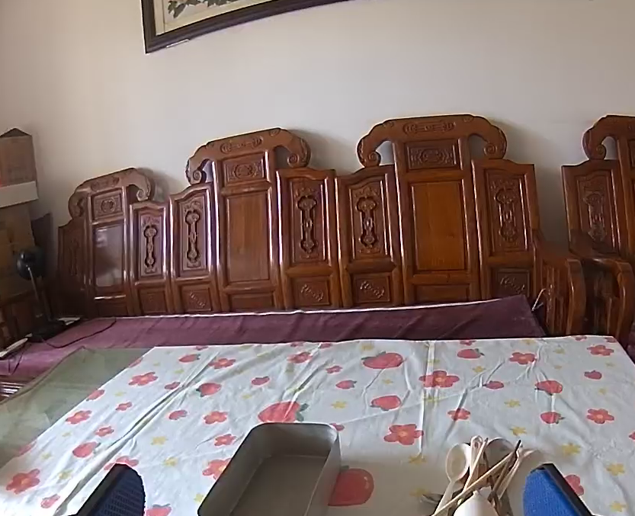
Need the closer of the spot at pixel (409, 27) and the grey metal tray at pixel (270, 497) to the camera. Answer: grey metal tray at pixel (270, 497)
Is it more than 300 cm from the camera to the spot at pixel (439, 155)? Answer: no
